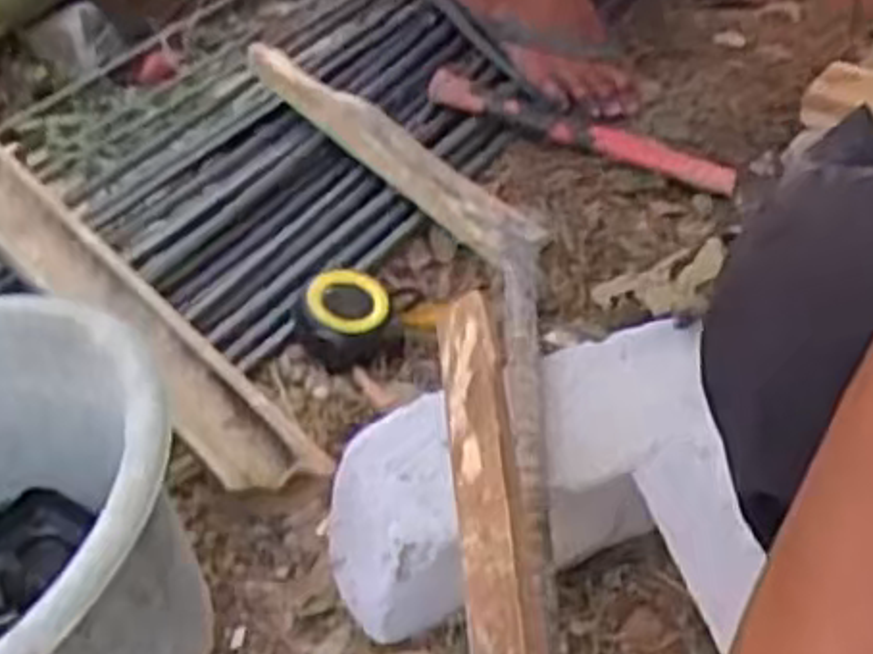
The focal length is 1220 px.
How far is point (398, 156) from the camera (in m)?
0.99
